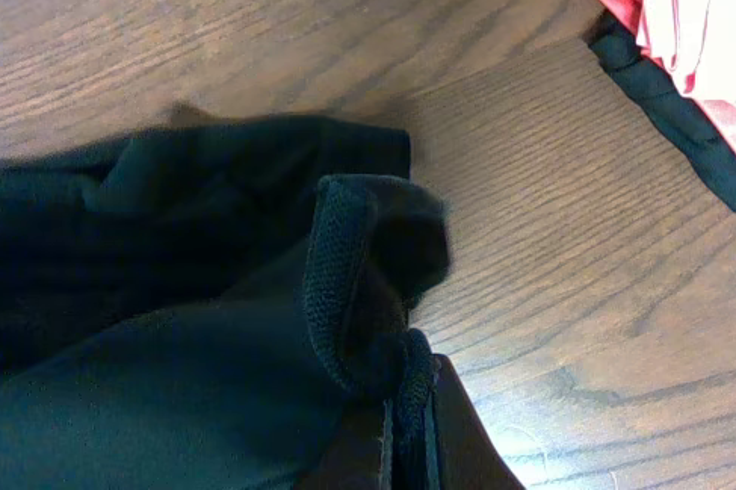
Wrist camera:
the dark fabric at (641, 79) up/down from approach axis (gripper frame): Up by 2.8cm.
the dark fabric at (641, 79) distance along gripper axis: 20.2cm.
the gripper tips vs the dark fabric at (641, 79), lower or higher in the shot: Lower.
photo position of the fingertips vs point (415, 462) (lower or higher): Higher.
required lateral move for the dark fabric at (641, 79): Right.
